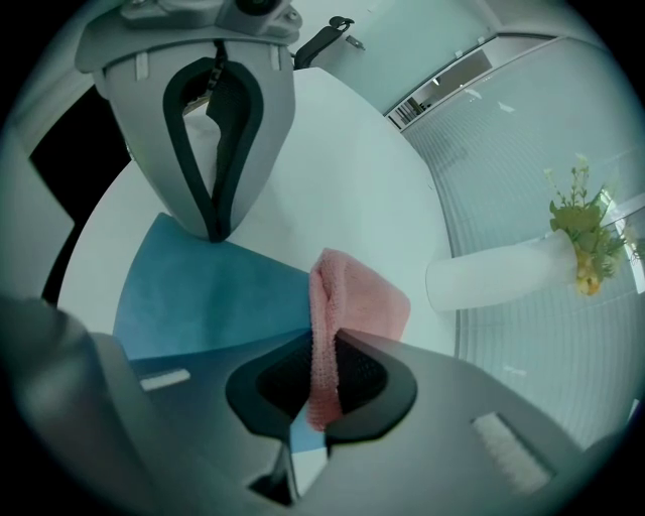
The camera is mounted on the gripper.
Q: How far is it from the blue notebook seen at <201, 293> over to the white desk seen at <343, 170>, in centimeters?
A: 20.2 cm
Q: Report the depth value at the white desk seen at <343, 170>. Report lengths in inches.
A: About 7.4 in.
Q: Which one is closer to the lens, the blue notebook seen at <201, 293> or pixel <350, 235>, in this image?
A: It looks like the blue notebook seen at <201, 293> is nearer.
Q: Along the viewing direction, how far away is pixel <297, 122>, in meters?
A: The depth is 0.173 m.
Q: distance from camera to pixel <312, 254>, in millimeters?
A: The camera is 131 mm from pixel <312, 254>.
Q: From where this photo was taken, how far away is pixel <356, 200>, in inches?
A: Roughly 7.3 in from the viewpoint.
